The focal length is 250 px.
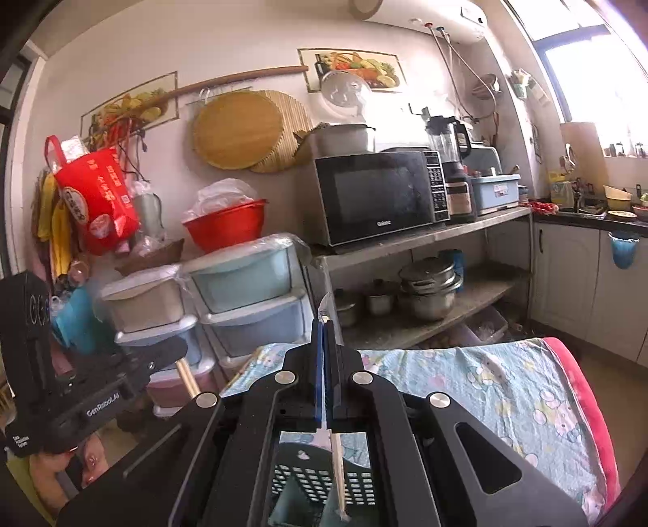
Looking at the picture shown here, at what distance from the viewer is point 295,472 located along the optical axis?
0.669 ft

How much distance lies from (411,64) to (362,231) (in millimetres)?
1199

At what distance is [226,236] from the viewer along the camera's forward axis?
0.68 meters

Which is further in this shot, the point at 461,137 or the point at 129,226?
the point at 461,137

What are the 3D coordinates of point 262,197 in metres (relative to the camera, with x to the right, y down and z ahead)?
(-0.241, -0.284, 0.970)

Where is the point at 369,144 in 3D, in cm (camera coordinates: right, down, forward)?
(15.0, -38.2, 70.0)

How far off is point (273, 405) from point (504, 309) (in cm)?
145.5

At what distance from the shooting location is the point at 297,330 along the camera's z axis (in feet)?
2.52

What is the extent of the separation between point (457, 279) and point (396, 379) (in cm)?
56.0

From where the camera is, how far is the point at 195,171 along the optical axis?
2.864 feet

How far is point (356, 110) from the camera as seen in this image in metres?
0.96

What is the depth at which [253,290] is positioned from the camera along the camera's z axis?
699 mm

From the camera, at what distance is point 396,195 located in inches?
29.13

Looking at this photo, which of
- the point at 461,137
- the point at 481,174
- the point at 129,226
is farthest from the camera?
the point at 481,174

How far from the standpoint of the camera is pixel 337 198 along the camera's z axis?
0.69 metres

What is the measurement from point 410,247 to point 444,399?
733 millimetres
